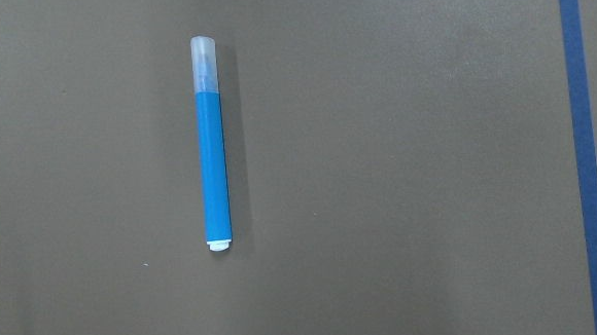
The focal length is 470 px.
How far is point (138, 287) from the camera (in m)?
0.310
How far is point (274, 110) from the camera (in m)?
0.299
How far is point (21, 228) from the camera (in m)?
0.329
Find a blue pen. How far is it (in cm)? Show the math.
Location: (203, 46)
Endpoints: (203, 37), (220, 250)
Apparent size = √((220 - 203)² + (250 - 37)²) = 214 px
Real size ≈ 13.4 cm
Distance = focal length · real size / apparent size = 470 · 13.4 / 214 = 29.4 cm
